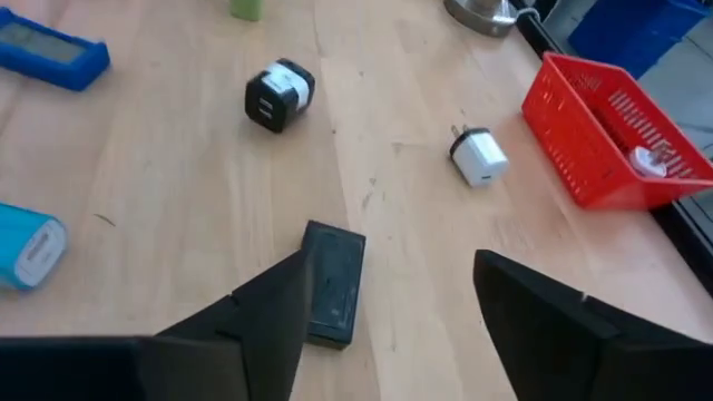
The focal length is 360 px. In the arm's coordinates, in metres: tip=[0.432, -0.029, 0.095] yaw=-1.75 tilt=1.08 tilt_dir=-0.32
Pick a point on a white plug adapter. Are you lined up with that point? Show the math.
White plug adapter: at (478, 157)
Where the gripper would land if it went straight down: (332, 354)
Gap right in the picture ≈ 0.097 m
Gap up in the picture ≈ 0.141 m
Picture right, in the arm's axes = (cos(yaw), sin(yaw)) = (cos(-1.75), sin(-1.75)) = (-0.178, -0.984)
Picture up, in the arm's axes = (-sin(yaw), cos(yaw)) = (0.984, -0.178)
Move = gap right × picture right + gap up × picture up = 0.097 × (-0.178, -0.984) + 0.141 × (0.984, -0.178) = (0.121, -0.121) m
Goal = tip + move = (0.432, -0.029) + (0.121, -0.121) = (0.553, -0.150) m
Distance to move = √(0.121² + (-0.121)²) = 0.171 m
Lined up (within 0.02 m)? 0.171 ≥ 0.02, so no
